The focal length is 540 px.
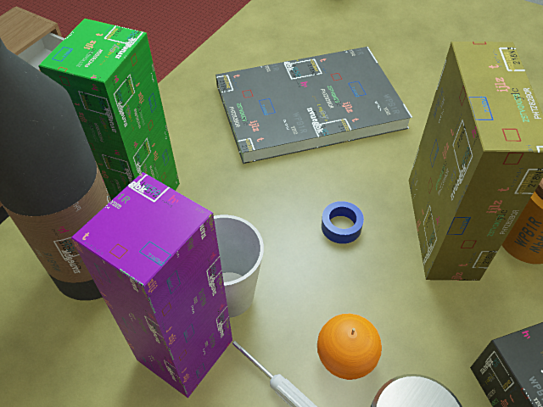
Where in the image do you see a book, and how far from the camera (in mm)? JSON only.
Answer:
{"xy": [310, 103], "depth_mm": 738}

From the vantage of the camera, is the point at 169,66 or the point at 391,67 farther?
the point at 169,66

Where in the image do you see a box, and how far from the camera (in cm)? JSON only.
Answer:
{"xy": [475, 159], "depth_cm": 44.7}

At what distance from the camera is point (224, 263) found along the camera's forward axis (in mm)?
586

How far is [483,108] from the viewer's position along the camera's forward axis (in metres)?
0.458

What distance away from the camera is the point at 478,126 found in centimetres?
44.5

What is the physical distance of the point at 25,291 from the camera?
1.934 feet

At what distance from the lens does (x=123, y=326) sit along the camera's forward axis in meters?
0.466

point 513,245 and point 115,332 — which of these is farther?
point 513,245

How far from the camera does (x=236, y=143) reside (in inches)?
28.39

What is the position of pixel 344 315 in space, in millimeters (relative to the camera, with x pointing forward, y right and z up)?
(519, 70, -107)

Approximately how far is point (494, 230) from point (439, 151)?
0.315 feet

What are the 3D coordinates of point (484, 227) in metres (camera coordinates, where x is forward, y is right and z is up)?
(0.513, 0.203, -0.023)

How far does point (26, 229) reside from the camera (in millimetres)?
480

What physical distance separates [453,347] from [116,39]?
0.445 metres

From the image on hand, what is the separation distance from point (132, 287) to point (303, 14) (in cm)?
67.4

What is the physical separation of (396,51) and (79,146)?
1.851 feet

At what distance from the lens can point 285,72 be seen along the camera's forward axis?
0.778m

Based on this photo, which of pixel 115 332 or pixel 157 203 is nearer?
pixel 157 203
